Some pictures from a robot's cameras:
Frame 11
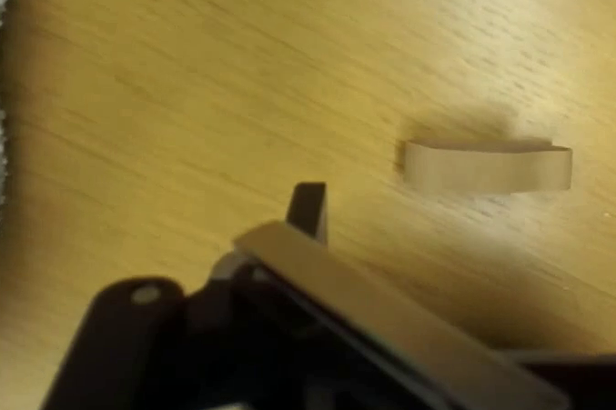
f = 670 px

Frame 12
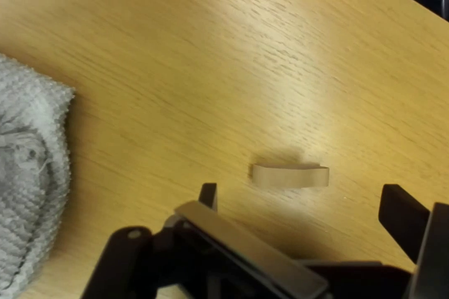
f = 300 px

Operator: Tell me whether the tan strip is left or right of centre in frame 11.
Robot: right
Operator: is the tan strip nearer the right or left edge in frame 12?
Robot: right
